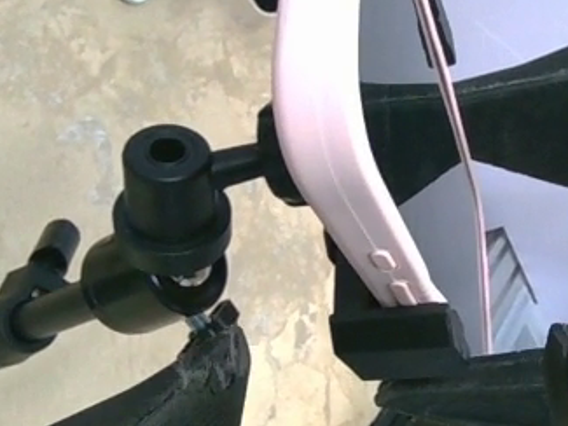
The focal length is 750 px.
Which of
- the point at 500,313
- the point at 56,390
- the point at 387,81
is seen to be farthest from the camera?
the point at 500,313

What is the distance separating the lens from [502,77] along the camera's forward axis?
199 millimetres

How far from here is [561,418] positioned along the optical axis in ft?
0.448

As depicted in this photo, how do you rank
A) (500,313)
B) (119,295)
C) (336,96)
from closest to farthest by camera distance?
1. (336,96)
2. (119,295)
3. (500,313)

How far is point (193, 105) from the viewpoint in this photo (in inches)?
21.01

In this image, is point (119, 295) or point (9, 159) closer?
point (119, 295)

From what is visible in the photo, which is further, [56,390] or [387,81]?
[56,390]

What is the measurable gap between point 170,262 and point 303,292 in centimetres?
39.3

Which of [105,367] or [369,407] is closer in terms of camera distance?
[105,367]

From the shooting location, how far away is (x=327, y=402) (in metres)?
0.552

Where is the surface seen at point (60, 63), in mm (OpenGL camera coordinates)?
(-124, 86, -467)

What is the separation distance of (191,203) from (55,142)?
0.994ft

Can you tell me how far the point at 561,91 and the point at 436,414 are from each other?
9.2cm

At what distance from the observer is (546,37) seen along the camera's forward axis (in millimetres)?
682

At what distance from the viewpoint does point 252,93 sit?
22.86 inches

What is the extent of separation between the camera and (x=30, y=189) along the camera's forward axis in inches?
17.06

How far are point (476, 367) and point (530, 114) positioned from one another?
0.078 m

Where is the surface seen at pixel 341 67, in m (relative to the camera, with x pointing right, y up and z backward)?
(0.008, 0.019, -0.097)

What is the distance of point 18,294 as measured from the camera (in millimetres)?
241

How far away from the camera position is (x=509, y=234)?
813 millimetres

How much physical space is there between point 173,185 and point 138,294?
0.041 meters

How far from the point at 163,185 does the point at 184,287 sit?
3.7cm

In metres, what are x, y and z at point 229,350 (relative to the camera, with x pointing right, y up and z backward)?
(-0.009, -0.024, -0.137)
